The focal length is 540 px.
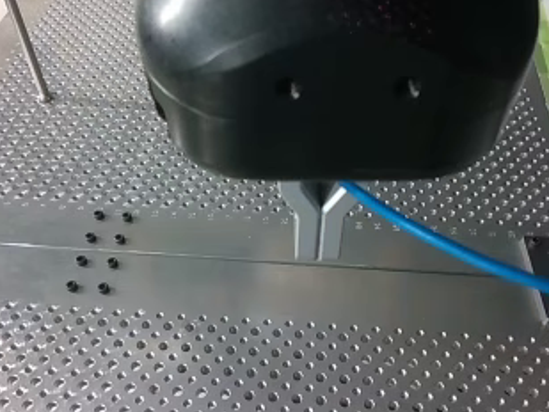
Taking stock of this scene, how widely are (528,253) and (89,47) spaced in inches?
25.28

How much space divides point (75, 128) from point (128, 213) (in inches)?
6.54

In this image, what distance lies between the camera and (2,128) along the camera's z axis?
669 mm

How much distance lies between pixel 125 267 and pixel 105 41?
16.35 inches

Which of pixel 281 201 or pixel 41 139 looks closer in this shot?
pixel 281 201

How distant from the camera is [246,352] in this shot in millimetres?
474

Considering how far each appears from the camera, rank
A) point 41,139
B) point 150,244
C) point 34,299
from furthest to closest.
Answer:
point 41,139 → point 150,244 → point 34,299

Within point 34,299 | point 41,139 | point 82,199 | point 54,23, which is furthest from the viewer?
point 54,23

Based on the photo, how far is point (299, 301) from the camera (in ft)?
1.677

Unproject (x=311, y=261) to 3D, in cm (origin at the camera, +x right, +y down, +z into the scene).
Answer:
(3.7, 5.6, 53.5)

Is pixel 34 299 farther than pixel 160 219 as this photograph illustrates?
No

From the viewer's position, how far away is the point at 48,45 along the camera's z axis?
2.600ft

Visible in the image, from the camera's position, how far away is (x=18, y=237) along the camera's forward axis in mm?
557

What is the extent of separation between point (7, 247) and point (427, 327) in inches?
16.49

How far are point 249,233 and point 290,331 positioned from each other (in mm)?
121

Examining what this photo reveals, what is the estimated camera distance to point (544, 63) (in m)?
0.780

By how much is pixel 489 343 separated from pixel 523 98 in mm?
385

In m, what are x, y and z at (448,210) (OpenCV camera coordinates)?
(0.190, 0.005, 0.590)

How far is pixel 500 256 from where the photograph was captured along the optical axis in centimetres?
54.9

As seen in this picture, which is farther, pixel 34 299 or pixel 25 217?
pixel 25 217

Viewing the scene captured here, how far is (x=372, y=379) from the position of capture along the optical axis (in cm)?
46.0

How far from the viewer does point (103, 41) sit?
80.2 cm

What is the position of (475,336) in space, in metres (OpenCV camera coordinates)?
(0.183, 0.119, 0.488)
